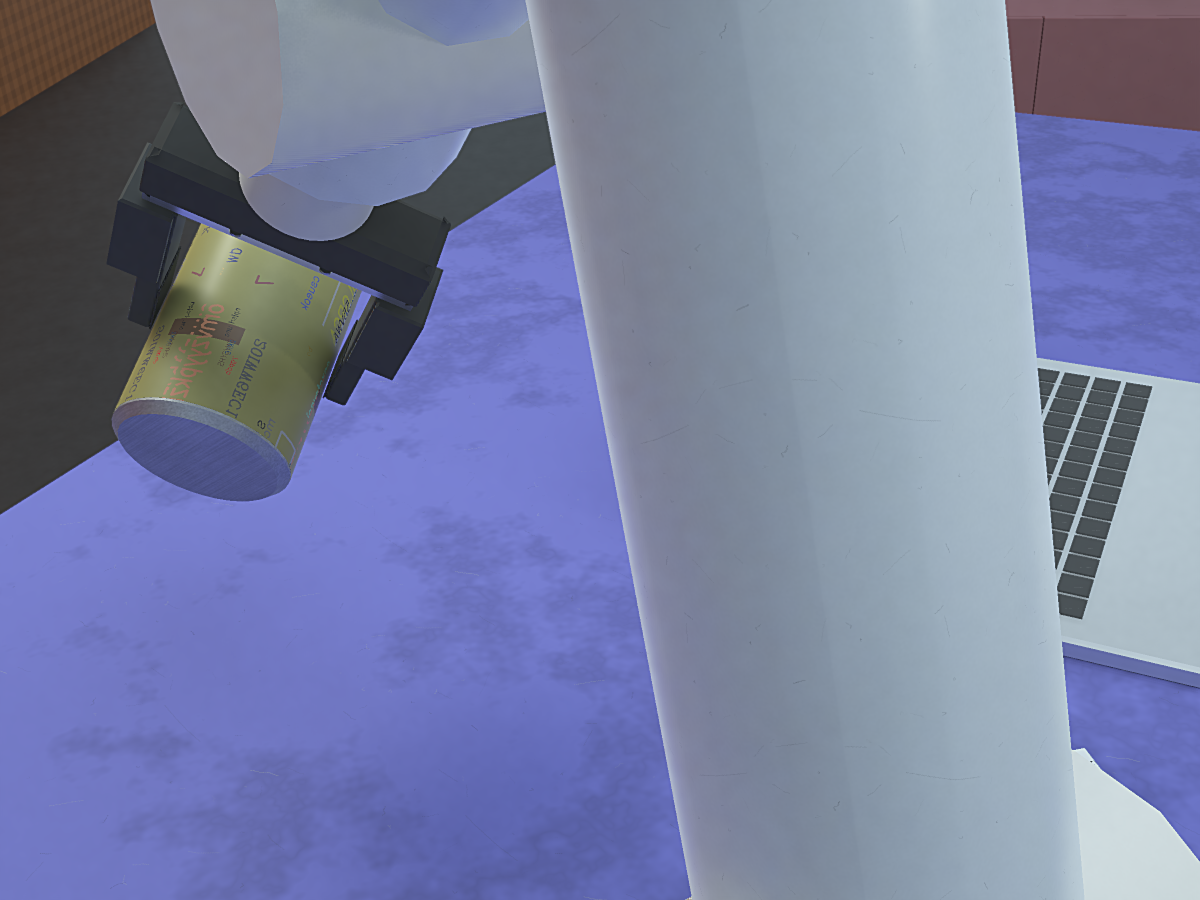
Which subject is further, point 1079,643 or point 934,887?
point 1079,643

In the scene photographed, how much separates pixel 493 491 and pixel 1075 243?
567 mm

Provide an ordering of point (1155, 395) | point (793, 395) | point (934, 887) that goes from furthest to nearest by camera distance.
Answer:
point (1155, 395), point (934, 887), point (793, 395)

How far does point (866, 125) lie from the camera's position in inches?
8.51

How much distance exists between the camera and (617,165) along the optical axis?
0.231 m

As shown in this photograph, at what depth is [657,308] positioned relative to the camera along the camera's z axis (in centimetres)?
23.5

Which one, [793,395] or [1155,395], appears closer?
[793,395]

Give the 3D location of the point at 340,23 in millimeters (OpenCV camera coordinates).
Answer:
(-62, -102, 338)

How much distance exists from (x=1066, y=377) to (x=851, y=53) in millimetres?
747

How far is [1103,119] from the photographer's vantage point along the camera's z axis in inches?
86.90

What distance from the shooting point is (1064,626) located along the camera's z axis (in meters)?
0.691

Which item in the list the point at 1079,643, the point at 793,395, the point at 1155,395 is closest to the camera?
the point at 793,395

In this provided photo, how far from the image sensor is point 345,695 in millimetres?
684

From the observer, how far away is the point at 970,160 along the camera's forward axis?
226mm

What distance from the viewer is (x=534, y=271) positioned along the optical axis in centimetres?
112.9

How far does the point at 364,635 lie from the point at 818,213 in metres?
0.544

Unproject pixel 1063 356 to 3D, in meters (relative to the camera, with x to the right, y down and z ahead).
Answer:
(0.316, -0.064, 0.966)

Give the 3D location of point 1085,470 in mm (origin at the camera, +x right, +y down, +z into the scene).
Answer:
(278, 12, 813)

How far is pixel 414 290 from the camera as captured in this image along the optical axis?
1.672 feet

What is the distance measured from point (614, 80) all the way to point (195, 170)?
0.967 ft

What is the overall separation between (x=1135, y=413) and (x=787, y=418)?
27.71 inches

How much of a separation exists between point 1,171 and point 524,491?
3.494m
